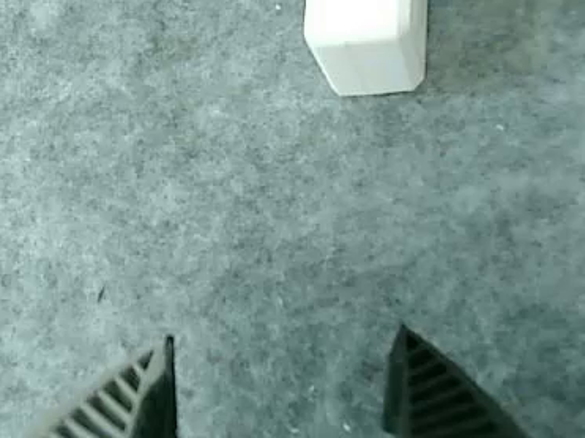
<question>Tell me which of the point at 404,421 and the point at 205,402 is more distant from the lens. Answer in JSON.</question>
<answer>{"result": "point at 205,402"}</answer>
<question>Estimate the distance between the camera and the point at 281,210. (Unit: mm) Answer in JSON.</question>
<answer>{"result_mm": 152}</answer>
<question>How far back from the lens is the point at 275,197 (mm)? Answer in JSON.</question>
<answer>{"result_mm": 153}</answer>
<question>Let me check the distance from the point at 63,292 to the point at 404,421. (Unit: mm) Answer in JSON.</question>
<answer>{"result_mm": 90}</answer>
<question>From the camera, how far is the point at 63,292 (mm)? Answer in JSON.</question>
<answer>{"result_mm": 160}</answer>
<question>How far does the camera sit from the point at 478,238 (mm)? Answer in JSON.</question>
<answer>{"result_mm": 141}</answer>
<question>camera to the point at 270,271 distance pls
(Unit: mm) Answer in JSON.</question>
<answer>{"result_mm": 150}</answer>
